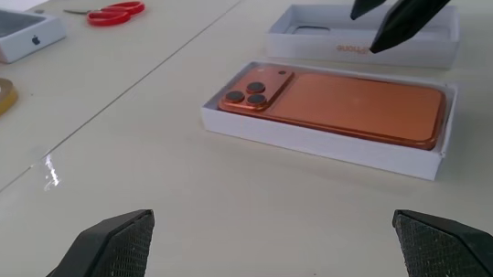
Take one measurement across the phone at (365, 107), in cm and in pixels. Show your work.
Physical size: about 15.7 cm
Opposite edges: (232, 85), (441, 120)
Apparent size = sqrt((441 - 232)^2 + (120 - 85)^2) = 212 px
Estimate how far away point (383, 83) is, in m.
0.275
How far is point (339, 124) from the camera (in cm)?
24.2
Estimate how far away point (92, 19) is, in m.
0.520
